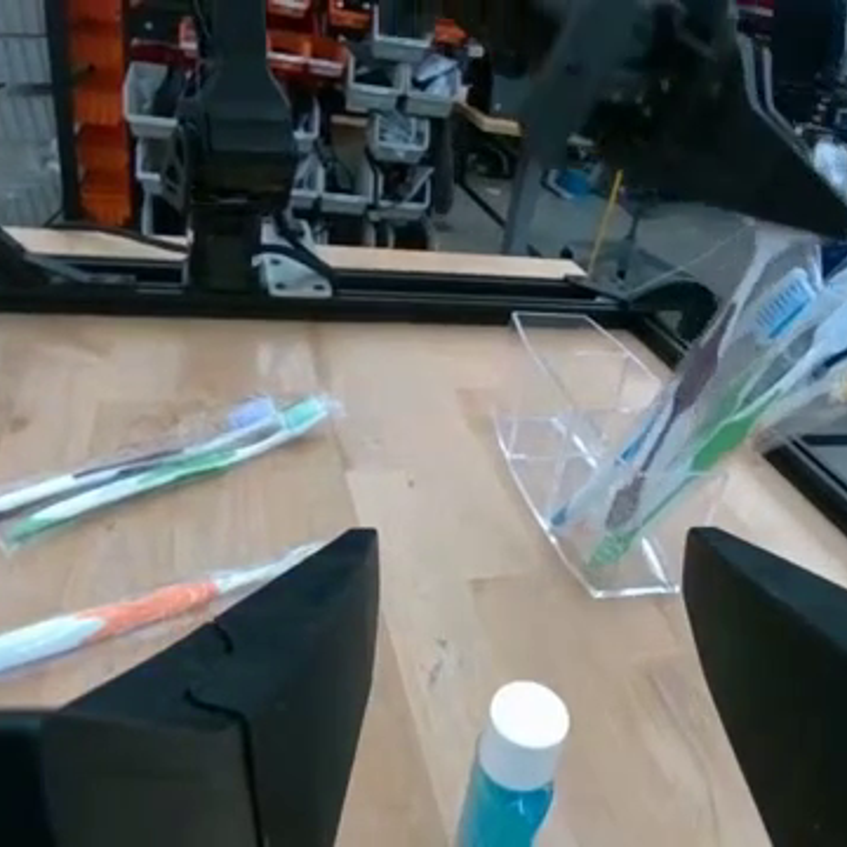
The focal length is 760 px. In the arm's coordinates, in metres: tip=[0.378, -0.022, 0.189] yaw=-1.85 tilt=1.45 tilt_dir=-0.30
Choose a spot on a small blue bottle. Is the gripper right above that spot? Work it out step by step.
Small blue bottle: at (511, 765)
Where the gripper would land: below the picture
Gap right in the picture ≈ 0.020 m
Gap up in the picture ≈ 0.054 m
Picture right, in the arm's axes = (cos(yaw), sin(yaw)) = (cos(-1.85), sin(-1.85)) = (-0.276, -0.961)
Picture up, in the arm's axes = (-sin(yaw), cos(yaw)) = (0.961, -0.276)
Move = gap right × picture right + gap up × picture up = 0.020 × (-0.276, -0.961) + 0.054 × (0.961, -0.276) = (0.046, -0.034) m
New position = tip + move = (0.378, -0.022) + (0.046, -0.034) = (0.424, -0.056) m
Distance to move = √(0.046² + (-0.034)²) = 0.057 m
Lined up (within 0.02 m)? 0.057 ≥ 0.02, so no
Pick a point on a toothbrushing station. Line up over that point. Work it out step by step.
Toothbrushing station: at (591, 481)
Where the gripper would land: below the picture
Gap right in the picture ≈ 0.079 m
Gap up in the picture ≈ 0.256 m
Picture right, in the arm's axes = (cos(yaw), sin(yaw)) = (cos(-1.85), sin(-1.85)) = (-0.276, -0.961)
Picture up, in the arm's axes = (-sin(yaw), cos(yaw)) = (0.961, -0.276)
Move = gap right × picture right + gap up × picture up = 0.079 × (-0.276, -0.961) + 0.256 × (0.961, -0.276) = (0.224, -0.147) m
New position = tip + move = (0.378, -0.022) + (0.224, -0.147) = (0.602, -0.169) m
Distance to move = √(0.224² + (-0.147)²) = 0.268 m
Lined up before moving (within 0.02 m)? 0.268 ≥ 0.02, so no
